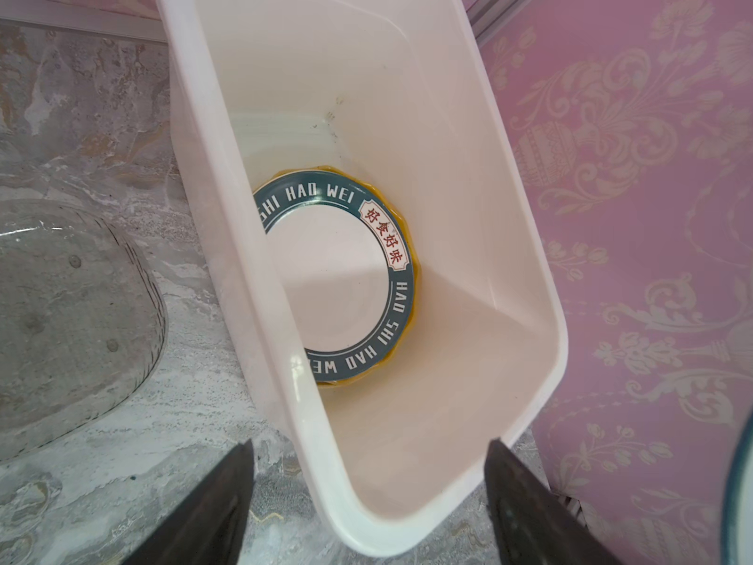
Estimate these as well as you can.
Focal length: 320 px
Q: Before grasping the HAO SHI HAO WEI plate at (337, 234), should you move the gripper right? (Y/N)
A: N.
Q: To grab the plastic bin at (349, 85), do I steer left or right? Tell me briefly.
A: Pretty sure it's left.
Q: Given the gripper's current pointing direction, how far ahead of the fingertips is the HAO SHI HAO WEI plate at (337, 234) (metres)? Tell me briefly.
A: Approximately 0.238 m.
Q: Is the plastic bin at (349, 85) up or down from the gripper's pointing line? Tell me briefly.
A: It's up in the gripper's frame.
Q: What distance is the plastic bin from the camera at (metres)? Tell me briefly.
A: 0.333 m or so.
